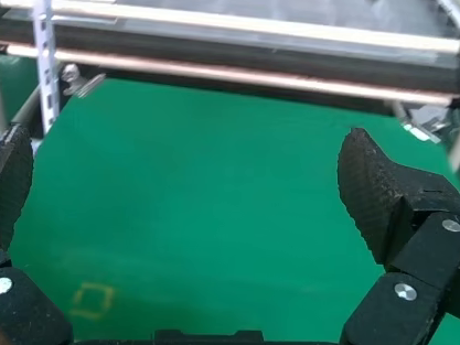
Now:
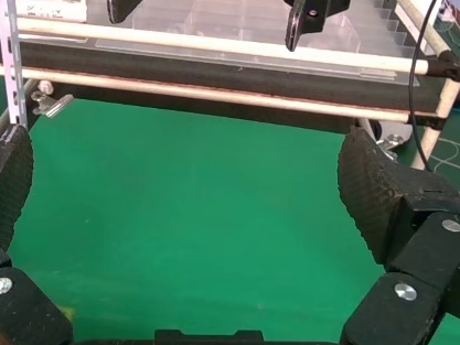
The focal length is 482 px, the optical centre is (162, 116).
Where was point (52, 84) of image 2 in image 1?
[78, 67]
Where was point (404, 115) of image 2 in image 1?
[445, 98]
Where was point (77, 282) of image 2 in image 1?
[115, 261]
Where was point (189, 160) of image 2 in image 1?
[225, 140]
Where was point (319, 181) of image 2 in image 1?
hidden
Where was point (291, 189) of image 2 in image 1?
[332, 170]
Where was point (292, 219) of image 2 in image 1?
[335, 202]
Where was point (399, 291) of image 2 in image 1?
on the gripper
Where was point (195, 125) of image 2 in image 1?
[230, 105]
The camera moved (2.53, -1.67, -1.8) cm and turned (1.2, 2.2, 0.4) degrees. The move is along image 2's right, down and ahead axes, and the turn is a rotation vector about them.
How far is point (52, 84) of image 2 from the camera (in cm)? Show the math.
In image 1: (78, 67)
Lens distortion: small
Without the rotation = (78, 67) rotated by (-1.2, -2.2, -0.4) degrees = (59, 78)
Shift in x = 59 - 52 = 7 px, too small to triangulate
Estimated depth ≈ 112.4 cm
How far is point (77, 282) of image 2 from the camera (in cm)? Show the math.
In image 1: (115, 261)
Lens distortion: small
Without the rotation = (115, 261) rotated by (-1.2, -2.2, -0.4) degrees = (97, 273)
Shift in x = 97 - 77 = 20 px
Pixels from centre = 97 - 162 = -65 px
Depth = (focal length · move right - pixels from centre · move ahead) / shift = (482 · 2.53 - (-65) · (-1.8)) / 20 = (1219.46 - 117) / 20 = 1102.46 / 20 = 55.1 cm
